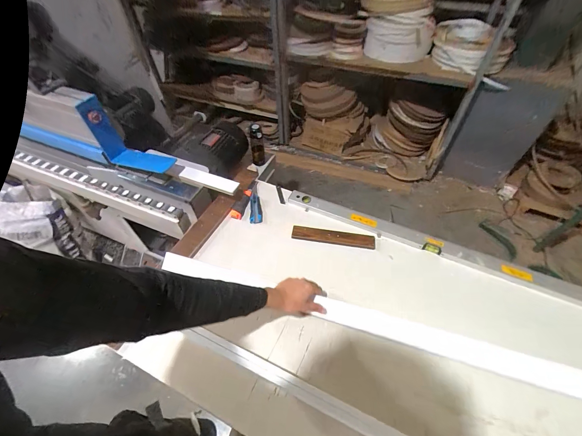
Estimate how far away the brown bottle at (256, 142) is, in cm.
142.9
